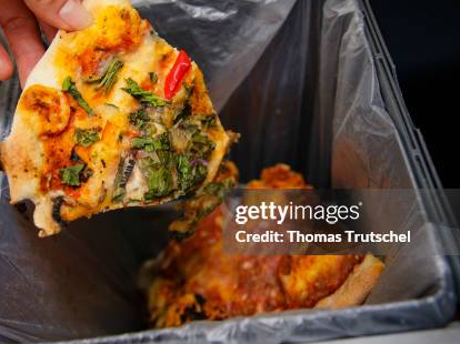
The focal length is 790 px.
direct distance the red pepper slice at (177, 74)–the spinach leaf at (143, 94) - 2.7 centimetres.
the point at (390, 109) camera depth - 47.4 centimetres.
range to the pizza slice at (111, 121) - 46.9 centimetres.
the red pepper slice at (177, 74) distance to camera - 48.6 centimetres.
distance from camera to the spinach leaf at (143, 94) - 47.5 centimetres.
